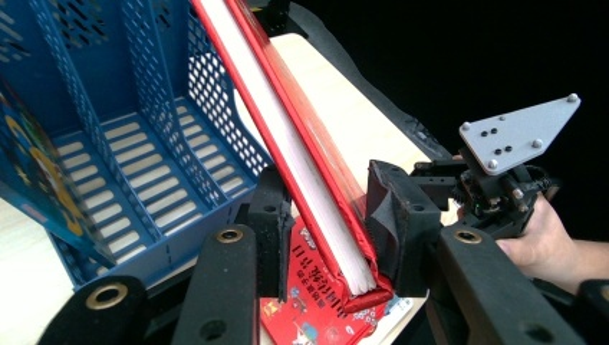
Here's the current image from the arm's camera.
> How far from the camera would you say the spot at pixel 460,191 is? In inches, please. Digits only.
11.4
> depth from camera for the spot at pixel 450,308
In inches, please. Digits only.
2.7
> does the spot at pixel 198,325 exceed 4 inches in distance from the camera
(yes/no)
no
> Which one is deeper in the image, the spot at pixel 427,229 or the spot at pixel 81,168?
spot at pixel 81,168
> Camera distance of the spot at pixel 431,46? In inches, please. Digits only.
49.5
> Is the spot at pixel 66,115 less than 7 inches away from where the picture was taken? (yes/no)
no
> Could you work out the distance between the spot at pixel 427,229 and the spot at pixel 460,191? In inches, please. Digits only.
9.5
